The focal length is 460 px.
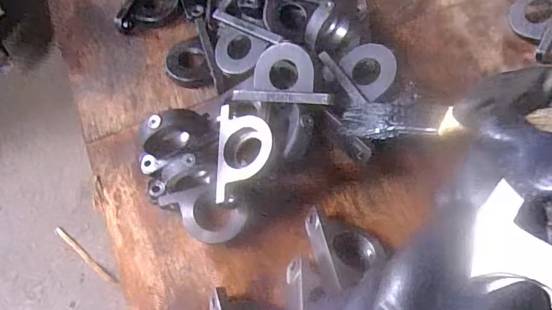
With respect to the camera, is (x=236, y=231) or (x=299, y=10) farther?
(x=299, y=10)

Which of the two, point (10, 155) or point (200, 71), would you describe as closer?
point (200, 71)

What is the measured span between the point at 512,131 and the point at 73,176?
79.8 cm

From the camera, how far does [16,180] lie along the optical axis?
84.1 centimetres

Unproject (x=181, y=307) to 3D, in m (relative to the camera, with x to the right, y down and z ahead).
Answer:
(-0.130, 0.209, 0.626)

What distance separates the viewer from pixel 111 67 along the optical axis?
2.625 ft

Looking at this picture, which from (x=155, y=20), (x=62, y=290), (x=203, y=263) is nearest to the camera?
(x=203, y=263)

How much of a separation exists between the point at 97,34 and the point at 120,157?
0.25 meters

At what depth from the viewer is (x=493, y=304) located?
201 mm

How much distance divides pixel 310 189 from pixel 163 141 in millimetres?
231

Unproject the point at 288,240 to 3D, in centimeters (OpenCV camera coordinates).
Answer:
(1.7, 12.3, 65.6)

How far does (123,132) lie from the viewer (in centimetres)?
74.1

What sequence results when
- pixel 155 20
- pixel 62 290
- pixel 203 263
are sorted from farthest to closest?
pixel 155 20, pixel 62 290, pixel 203 263

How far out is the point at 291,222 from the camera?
670 millimetres

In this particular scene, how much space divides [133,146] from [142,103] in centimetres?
8.0

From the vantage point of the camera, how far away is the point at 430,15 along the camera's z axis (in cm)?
83.7

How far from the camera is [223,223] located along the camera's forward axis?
0.66 meters

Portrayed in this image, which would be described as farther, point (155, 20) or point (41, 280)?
point (155, 20)

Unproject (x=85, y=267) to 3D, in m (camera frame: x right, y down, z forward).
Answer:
(-0.316, 0.187, 0.756)

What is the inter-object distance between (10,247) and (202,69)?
45.0 cm

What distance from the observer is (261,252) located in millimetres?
659

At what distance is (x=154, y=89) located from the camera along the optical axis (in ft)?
2.56

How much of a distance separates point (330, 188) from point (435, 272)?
1.626ft
